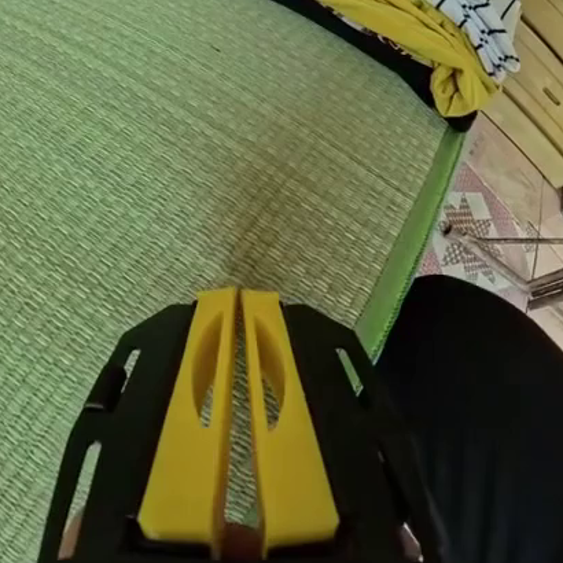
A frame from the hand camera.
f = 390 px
So how far away from us is the point at 51,95 in this picture in centimetres? Roughly is fine. Answer in a sentence.
Answer: It's about 28 cm away.
Estimate how far from the lens the point at 414,221 is. In centimetres, please. Roughly is fine. Answer in a sentence.
Answer: It's 35 cm away.
So how far away from us is the point at 273,267 in this picture in centimetres? Roughly is fine. Tell me briefly.
Answer: About 29 cm from the camera.
i need the depth for the point at 78,327
In centimetres, please. Roughly is fine. Tell me briefly.
Answer: Roughly 24 cm from the viewpoint.
Depth reading at the point at 40,444 in centimetres? Roughly is fine. Tell me briefly.
Answer: Close to 21 cm.
How far does the camera sit from the point at 47,290 in centimetres? Roughly is fine. Tell me briefly.
Answer: 24 cm from the camera.
How far off is the point at 0,330 from whoever took this picture in centimetres? Roughly is fine. Answer in a sentence.
Answer: I'd estimate 22 cm.
